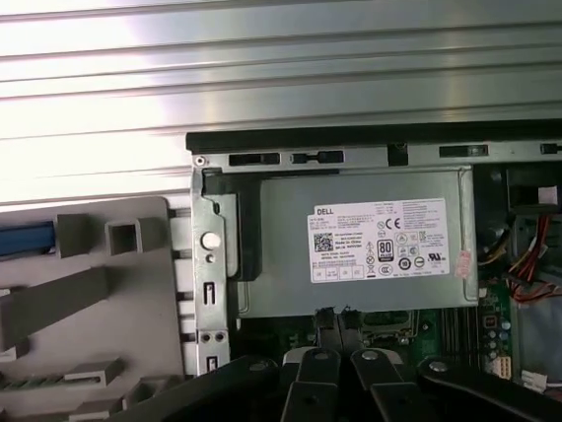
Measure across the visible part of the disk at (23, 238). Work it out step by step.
Actual span ≈ 2.1 cm
Endpoints: (22, 226), (25, 254)
Apparent span = √((25 − 22)² + (254 − 226)²) = 28 px
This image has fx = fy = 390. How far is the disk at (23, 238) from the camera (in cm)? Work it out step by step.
Distance = focal length × actual span / apparent span = 390 × 2.1 / 28 = 29.2 cm
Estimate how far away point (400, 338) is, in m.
0.352
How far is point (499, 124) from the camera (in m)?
0.208
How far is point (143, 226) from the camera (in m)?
0.331
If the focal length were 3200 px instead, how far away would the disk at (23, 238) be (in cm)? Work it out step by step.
Distance = focal length × actual span / apparent span = 3200 × 2.1 / 28 = 240.0 cm
